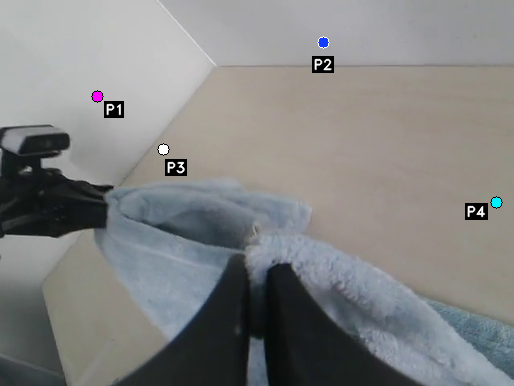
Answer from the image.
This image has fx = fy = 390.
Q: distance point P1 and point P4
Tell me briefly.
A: A string stretched from point P1 to point P4 would measure 78.7 centimeters.
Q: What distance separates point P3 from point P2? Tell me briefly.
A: The actual distance between point P3 and point P2 is close to 46.5 centimeters.
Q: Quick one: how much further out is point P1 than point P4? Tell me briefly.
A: The range offset of point P1 beyond point P4 is 49.0 centimeters.
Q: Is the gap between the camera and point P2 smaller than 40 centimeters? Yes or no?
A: No.
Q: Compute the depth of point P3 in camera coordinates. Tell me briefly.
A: The camera is separated from point P3 by 94.6 centimeters.
